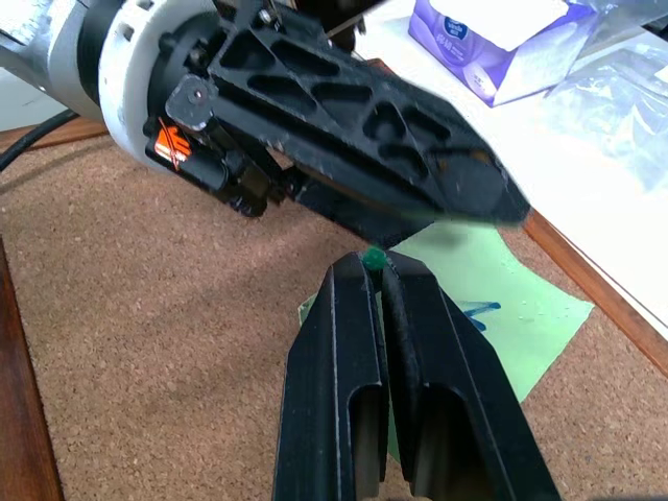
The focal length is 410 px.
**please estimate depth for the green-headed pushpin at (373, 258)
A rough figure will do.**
0.09 meters

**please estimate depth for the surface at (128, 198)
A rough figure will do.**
0.22 meters

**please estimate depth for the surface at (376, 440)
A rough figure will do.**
0.06 meters

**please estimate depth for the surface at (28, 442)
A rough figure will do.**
0.15 meters

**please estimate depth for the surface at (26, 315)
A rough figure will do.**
0.18 meters

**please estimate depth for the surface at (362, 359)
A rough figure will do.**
0.06 meters

